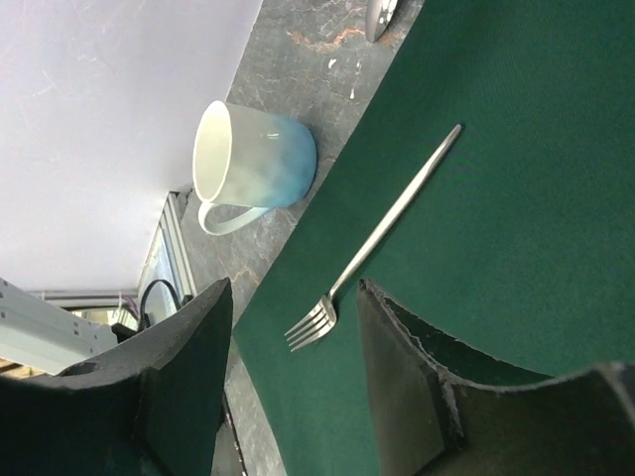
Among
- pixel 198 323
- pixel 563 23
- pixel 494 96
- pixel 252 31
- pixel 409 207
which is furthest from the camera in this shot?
pixel 252 31

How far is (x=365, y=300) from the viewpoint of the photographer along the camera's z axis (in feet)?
0.43

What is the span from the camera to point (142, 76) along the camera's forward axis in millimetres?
592

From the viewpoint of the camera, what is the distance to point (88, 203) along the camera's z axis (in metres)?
0.71

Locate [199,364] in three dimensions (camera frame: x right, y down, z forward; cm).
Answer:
(-2.7, 2.9, 9.8)

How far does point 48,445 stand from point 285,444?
0.39 metres

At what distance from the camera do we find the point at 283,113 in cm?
44.2

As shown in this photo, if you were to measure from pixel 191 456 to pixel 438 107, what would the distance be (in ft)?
0.81

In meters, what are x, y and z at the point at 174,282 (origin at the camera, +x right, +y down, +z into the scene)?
(-0.237, 0.073, 0.696)

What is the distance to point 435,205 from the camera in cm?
27.5

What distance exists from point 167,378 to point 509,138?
222 millimetres

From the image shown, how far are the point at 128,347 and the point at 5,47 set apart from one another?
0.59 m

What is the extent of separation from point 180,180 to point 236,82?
0.891ft

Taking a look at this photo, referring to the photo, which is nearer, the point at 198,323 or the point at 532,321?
the point at 198,323

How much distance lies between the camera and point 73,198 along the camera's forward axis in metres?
0.69

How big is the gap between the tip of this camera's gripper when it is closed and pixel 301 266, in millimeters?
235

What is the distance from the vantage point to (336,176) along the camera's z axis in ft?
1.13

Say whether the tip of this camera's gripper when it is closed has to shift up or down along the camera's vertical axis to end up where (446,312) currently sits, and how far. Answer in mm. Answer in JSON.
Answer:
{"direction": "down", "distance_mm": 28}

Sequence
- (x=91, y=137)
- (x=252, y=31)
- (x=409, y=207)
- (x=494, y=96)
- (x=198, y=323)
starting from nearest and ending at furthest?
(x=198, y=323)
(x=494, y=96)
(x=409, y=207)
(x=252, y=31)
(x=91, y=137)

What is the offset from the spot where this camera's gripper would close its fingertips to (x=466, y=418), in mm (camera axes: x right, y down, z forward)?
(27, 5, -95)

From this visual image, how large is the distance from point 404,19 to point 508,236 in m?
0.18

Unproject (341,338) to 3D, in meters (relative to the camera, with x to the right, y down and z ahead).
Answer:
(0.019, 0.080, 0.343)

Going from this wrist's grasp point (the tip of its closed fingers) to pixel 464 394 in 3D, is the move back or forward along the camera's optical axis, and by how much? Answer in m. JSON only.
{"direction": "back", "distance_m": 0.095}

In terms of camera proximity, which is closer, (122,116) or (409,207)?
(409,207)

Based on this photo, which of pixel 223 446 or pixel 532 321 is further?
pixel 223 446

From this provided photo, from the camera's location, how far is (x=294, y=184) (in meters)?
0.38

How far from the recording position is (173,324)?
0.327 feet
